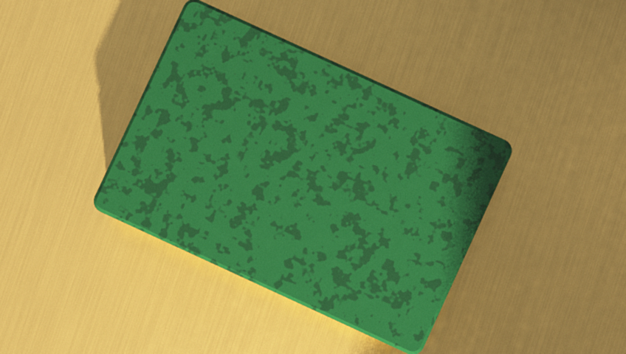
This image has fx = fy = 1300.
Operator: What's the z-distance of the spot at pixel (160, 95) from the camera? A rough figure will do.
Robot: 37 cm
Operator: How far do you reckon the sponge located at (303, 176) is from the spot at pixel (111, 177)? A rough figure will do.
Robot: 5 cm
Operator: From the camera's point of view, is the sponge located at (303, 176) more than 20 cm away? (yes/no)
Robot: Yes
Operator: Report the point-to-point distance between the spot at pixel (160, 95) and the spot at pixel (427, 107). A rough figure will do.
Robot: 8 cm
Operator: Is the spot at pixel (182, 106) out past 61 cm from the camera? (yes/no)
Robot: No
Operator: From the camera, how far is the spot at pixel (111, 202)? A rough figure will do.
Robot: 37 cm
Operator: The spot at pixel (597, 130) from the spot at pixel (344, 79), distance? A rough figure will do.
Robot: 8 cm
